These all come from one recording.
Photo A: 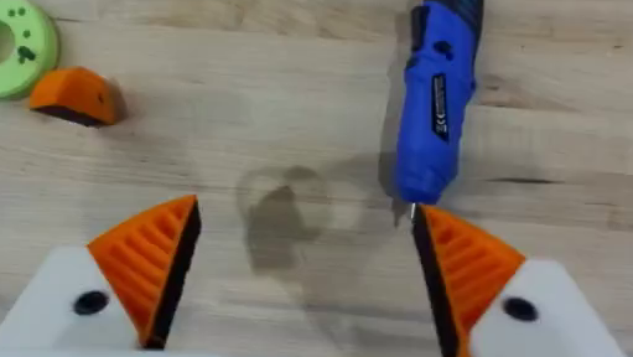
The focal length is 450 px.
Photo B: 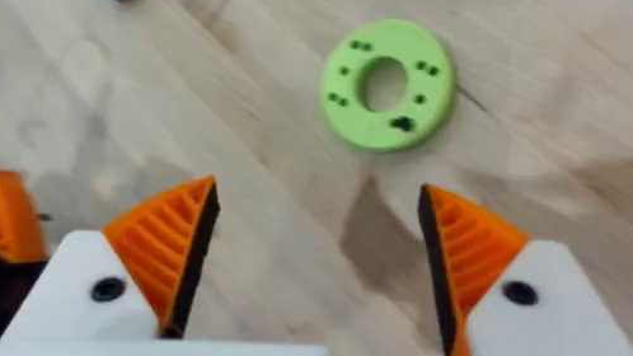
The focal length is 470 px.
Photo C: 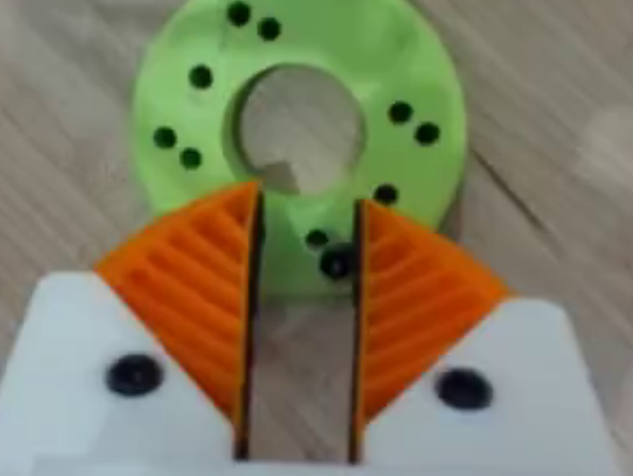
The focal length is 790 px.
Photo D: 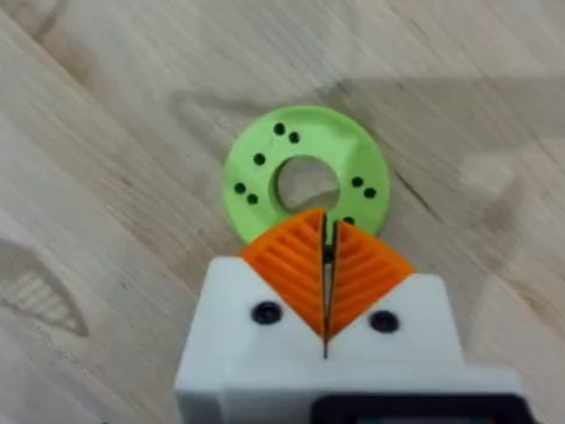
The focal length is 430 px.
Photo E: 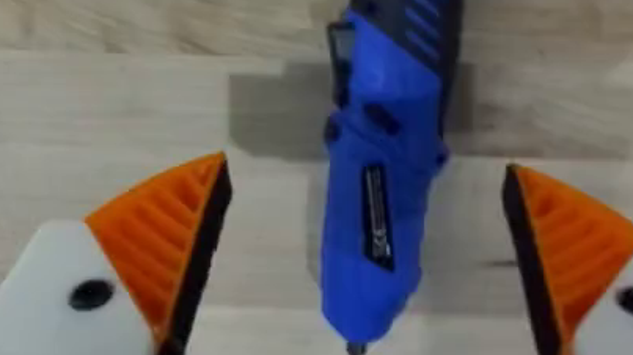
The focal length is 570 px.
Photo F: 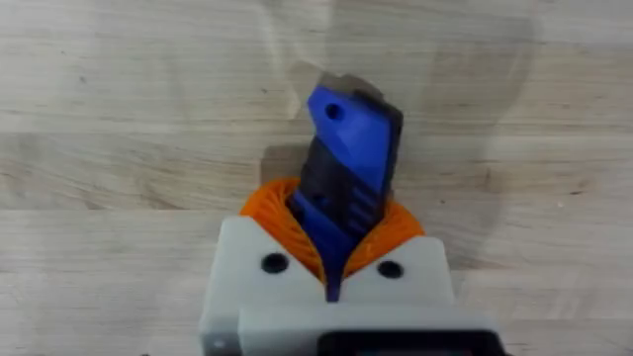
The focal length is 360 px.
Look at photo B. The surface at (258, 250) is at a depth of 37.1 centimetres.
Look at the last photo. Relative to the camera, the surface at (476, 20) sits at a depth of 16.8 centimetres.
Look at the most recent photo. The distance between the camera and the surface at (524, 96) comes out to 18.5 centimetres.
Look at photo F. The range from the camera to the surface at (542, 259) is 23.2 centimetres.
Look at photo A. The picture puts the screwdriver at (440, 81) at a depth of 33.8 centimetres.
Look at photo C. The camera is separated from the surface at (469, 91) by 21.9 centimetres.
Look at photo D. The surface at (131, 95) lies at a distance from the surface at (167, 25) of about 4.4 centimetres.
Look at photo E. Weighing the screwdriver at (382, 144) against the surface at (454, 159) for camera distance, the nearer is the screwdriver at (382, 144).
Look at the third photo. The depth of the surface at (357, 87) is 21.0 centimetres.
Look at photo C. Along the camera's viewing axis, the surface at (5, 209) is 23.4 centimetres out.
